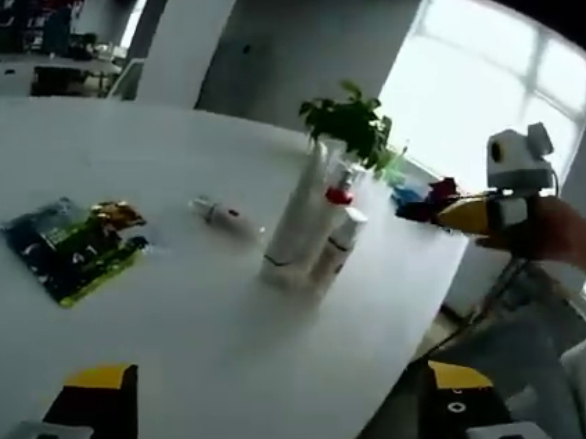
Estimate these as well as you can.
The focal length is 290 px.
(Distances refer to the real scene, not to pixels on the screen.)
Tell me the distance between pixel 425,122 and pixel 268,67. 1.842 m.
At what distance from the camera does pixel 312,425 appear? 0.205 m.
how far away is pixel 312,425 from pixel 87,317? 0.217 m.
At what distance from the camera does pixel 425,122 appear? 2.273 m.
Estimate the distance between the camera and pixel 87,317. 0.199 m.
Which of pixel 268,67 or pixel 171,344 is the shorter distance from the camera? Pixel 171,344.
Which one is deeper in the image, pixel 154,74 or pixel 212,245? Pixel 154,74.
